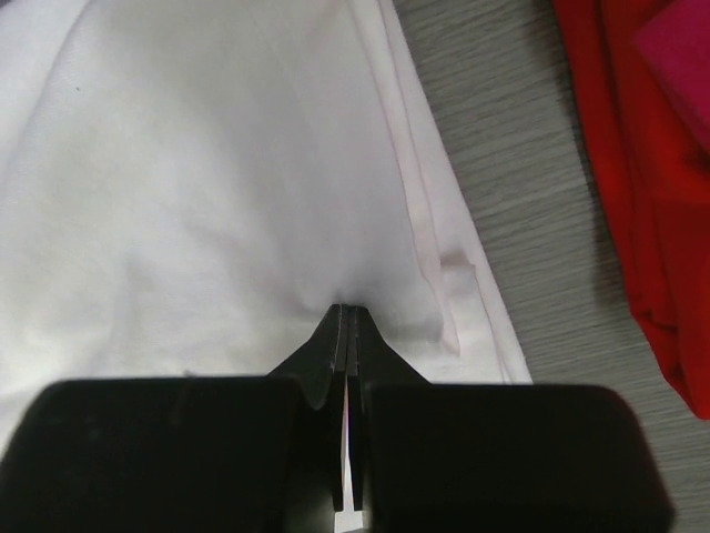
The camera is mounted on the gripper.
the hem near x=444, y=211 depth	5.2 inches
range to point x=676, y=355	4.8 inches
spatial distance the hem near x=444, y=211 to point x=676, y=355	3.0 inches
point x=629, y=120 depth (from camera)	3.8 inches
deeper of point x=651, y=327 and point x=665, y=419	point x=665, y=419
